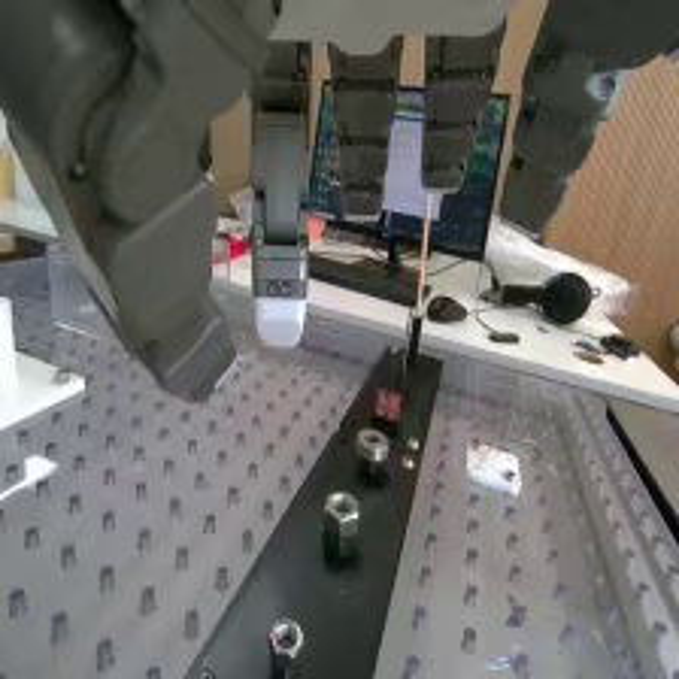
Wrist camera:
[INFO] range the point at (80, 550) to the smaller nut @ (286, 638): 0.12 metres
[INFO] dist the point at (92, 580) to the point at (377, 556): 0.14 metres
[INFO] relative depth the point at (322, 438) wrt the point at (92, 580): 0.13 metres
